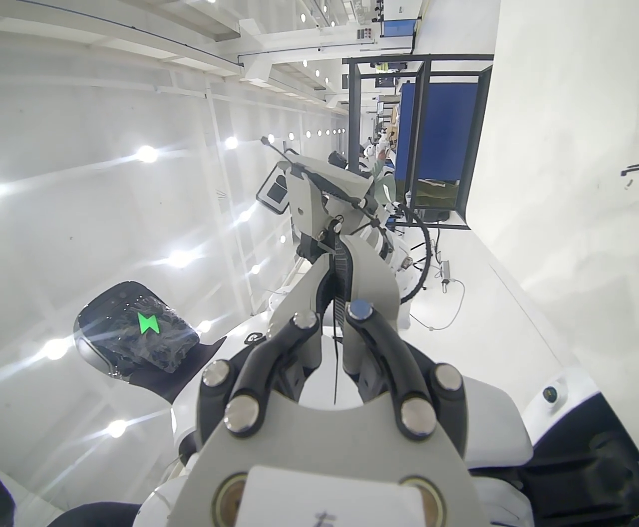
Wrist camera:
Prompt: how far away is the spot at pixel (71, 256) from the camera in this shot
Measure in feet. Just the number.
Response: 9.1

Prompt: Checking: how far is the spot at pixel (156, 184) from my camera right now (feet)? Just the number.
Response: 11.9

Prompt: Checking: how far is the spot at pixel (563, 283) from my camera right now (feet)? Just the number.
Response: 1.0

